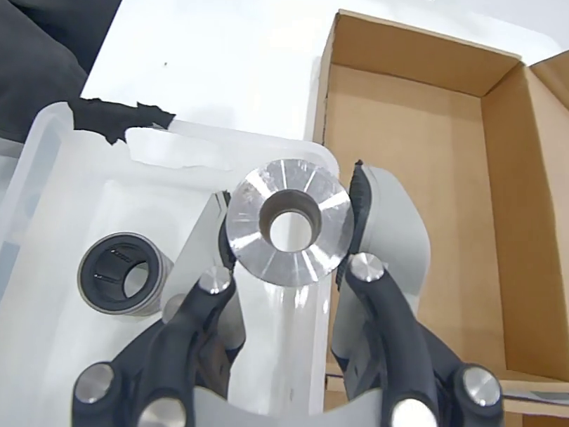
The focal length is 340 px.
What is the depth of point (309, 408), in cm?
17.7
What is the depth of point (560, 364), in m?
0.25
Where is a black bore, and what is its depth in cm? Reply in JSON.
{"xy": [121, 274], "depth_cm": 23.6}
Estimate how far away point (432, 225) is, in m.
0.33
